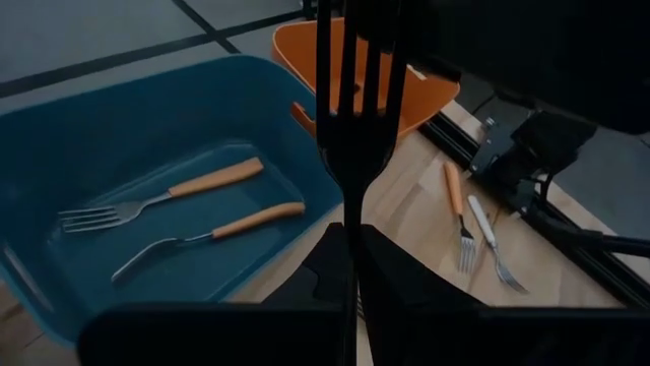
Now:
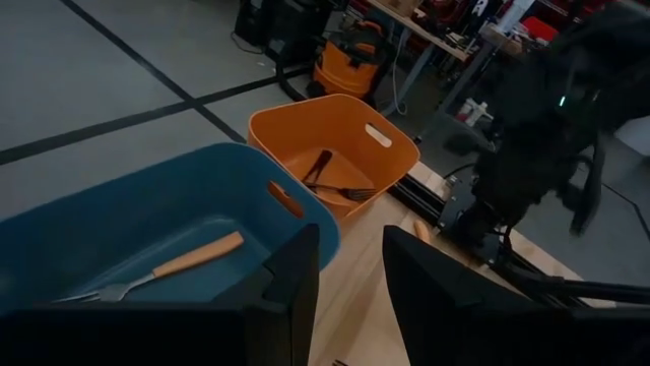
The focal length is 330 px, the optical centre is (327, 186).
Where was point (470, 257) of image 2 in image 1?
[501, 205]
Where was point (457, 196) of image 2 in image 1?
[492, 140]
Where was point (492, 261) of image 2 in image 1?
[524, 209]
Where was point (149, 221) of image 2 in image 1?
[164, 137]
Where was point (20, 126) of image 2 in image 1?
[44, 52]
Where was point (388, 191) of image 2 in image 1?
[419, 129]
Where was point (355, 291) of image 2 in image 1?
[378, 228]
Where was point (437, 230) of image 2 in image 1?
[468, 173]
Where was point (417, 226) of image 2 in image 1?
[447, 168]
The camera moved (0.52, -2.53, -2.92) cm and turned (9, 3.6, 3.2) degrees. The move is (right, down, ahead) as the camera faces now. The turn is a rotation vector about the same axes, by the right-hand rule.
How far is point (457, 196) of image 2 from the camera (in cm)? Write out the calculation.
Same point in image 1: (492, 140)
Lens distortion: small
Without the rotation = (492, 140) rotated by (-9, -3.6, -3.2) degrees = (464, 184)
Parallax in y = 184 − 196 = -12 px
Pixels from centre = 184 − 186 = -2 px
Depth = (focal length × move down − pixels from centre × move ahead) ÷ parallax = (330 × (-2.53) − (-2) × (-2.92)) ÷ (-12) = (-834.9 − 5.84) ÷ (-12) = -840.74 ÷ (-12) = 70.1 cm
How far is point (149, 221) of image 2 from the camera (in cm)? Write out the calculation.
Same point in image 1: (164, 137)
Lens distortion: small
Without the rotation = (164, 137) rotated by (-9, -3.6, -3.2) degrees = (138, 198)
Parallax in y = 198 − 221 = -23 px
Pixels from centre = 198 − 186 = 12 px
Depth = (focal length × move down − pixels from centre × move ahead) ÷ parallax = (330 × (-2.53) − 12 × (-2.92)) ÷ (-23) = (-834.9 − (-35.04)) ÷ (-23) = -799.86 ÷ (-23) = 34.8 cm
